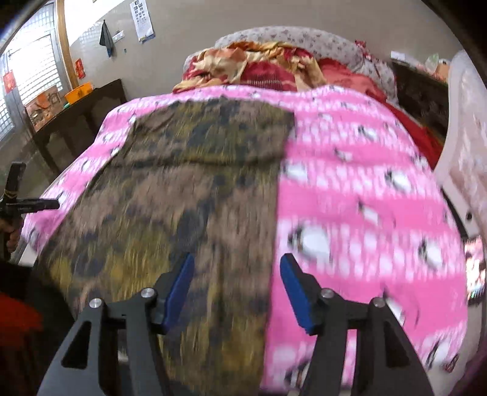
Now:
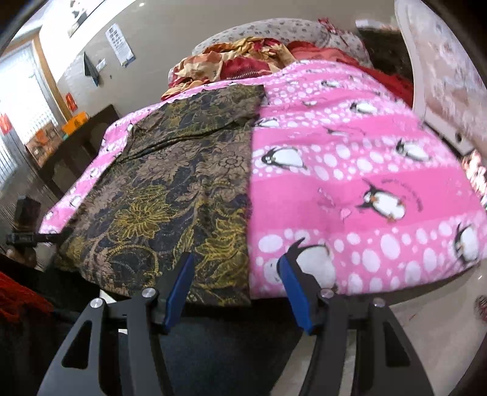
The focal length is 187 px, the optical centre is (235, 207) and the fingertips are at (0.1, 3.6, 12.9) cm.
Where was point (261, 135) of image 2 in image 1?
[288, 194]
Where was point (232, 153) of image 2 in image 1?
[254, 215]
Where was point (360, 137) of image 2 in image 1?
[390, 227]
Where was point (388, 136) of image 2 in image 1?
[415, 231]
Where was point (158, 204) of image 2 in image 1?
[158, 263]
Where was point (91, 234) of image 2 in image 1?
[78, 268]
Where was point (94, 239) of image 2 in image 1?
[82, 282]
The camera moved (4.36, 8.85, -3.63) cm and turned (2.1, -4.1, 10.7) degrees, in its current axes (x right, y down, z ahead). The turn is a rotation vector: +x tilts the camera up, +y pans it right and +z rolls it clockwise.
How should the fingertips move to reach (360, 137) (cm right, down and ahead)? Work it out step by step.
In image 1: (390, 227)
Lens distortion: too large to triangulate
Depth by eye ≈ 20.3 cm
Right of the camera ≈ 17.2 cm
Down from the camera ≈ -9.7 cm
Offset = (right, down, depth) - fingertips = (17.2, -9.7, 20.3) - (0.1, 3.6, 12.9) = (17.1, -13.3, 7.4) cm
Is that point where the fingertips would close? no
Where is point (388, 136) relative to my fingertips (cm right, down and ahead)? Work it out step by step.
In image 1: (415, 231)
Lens distortion: too large to triangulate
Depth by eye ≈ 17.6 cm
Right of the camera ≈ 20.7 cm
Down from the camera ≈ -9.7 cm
Offset = (right, down, depth) - fingertips = (20.7, -9.7, 17.6) - (0.1, 3.6, 12.9) = (20.6, -13.3, 4.7) cm
Is that point where the fingertips would close? no
